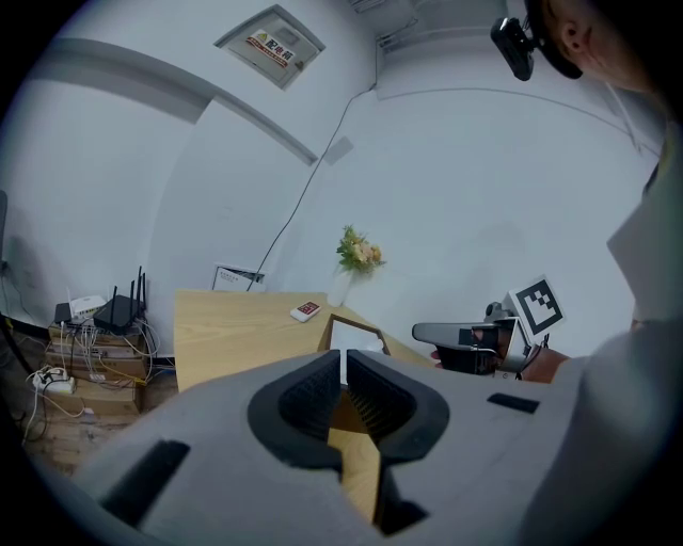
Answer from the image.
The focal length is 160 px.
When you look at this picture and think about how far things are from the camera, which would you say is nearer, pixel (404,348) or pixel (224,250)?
pixel (404,348)
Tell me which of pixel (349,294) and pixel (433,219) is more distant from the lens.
pixel (349,294)
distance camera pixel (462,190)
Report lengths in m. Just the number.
0.485
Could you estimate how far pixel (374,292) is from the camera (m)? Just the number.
0.651
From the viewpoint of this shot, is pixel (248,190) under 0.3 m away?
No
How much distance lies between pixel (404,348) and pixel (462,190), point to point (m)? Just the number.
0.627
